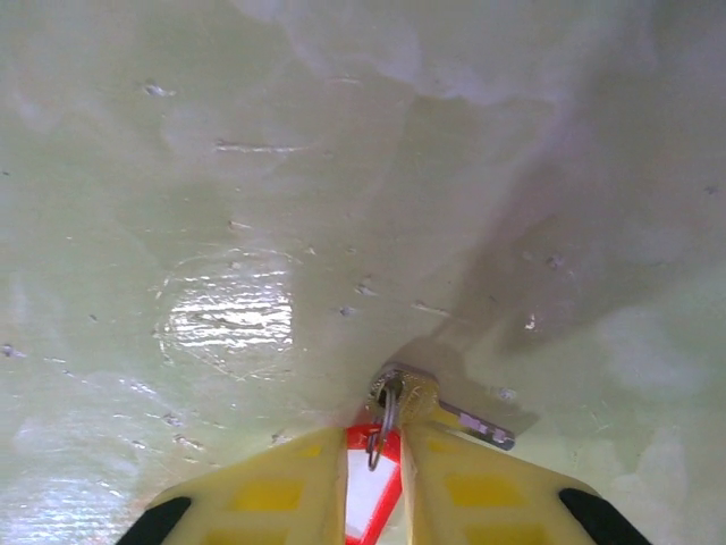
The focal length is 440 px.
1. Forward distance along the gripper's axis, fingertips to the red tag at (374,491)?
0.6 cm
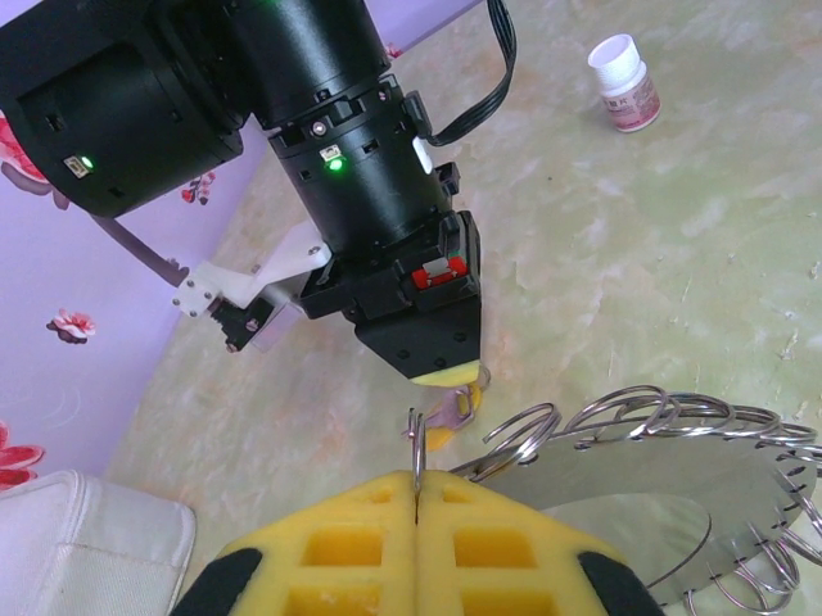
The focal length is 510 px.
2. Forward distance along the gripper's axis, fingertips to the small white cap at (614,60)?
24.5 cm
